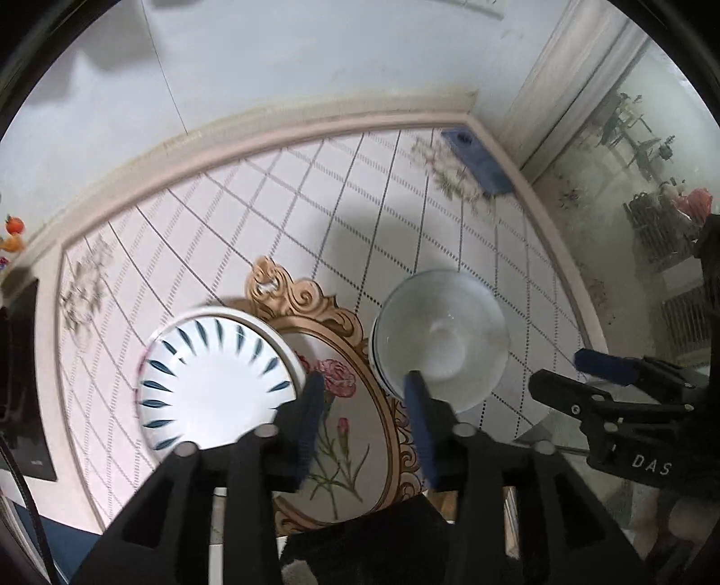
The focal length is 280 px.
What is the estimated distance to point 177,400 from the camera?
9.10 inches

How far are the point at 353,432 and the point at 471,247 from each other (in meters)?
0.274

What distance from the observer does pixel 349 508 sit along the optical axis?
0.782 ft

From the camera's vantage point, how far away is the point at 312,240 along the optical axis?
32.3 centimetres

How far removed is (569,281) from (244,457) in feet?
1.557

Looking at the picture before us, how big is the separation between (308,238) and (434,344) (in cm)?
19.1

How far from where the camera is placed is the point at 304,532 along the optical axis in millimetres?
223

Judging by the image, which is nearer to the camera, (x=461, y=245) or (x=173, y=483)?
(x=173, y=483)

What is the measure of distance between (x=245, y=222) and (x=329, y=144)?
0.183 meters

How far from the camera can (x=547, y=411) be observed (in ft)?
0.949

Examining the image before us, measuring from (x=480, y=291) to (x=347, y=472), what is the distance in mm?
222

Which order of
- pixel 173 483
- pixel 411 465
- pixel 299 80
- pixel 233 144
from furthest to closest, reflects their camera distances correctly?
pixel 233 144
pixel 299 80
pixel 411 465
pixel 173 483

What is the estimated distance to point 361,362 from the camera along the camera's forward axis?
0.944 feet

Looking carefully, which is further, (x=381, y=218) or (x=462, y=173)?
(x=462, y=173)

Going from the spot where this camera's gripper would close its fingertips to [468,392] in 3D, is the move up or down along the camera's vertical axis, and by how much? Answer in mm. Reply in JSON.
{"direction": "down", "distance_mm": 38}

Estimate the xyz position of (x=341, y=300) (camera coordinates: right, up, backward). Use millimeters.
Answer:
(-23, 6, -305)

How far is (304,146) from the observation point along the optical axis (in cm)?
37.0

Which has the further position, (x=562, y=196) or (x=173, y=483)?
(x=562, y=196)

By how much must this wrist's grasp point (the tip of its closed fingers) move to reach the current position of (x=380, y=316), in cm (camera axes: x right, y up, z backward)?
(1.3, 2.7, -7.2)

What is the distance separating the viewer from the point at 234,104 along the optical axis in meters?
0.302

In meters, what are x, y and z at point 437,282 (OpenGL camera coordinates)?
(0.062, 0.019, -0.222)

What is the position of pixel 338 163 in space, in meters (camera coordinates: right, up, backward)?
(-0.035, 0.208, -0.364)

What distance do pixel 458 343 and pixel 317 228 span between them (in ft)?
0.695

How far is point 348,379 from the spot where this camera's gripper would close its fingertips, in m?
0.158

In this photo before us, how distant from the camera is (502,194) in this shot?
0.384 metres

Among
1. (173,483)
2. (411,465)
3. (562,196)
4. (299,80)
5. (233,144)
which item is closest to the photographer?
(173,483)

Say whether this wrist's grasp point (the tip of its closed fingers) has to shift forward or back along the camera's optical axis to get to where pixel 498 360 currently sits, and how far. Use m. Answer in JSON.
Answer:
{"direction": "forward", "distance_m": 0.079}
